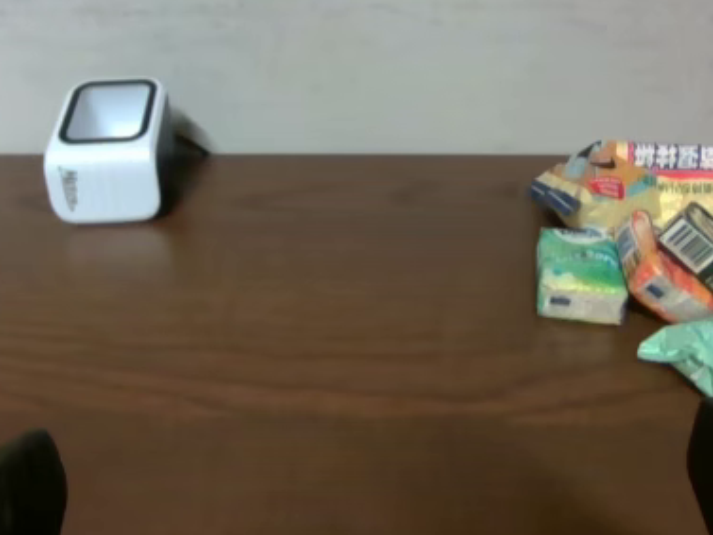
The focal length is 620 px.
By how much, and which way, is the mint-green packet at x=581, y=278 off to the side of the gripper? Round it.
Right: 5 in
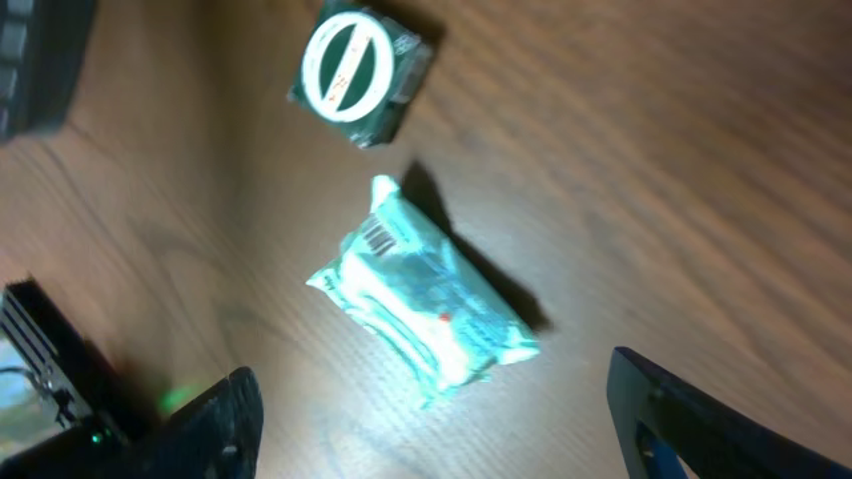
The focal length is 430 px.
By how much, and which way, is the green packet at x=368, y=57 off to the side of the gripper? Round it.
Left: 1 in
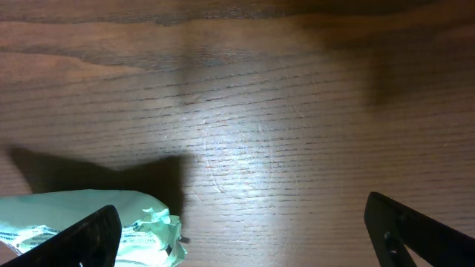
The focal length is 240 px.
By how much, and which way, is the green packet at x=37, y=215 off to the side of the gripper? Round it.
Left: 4 in
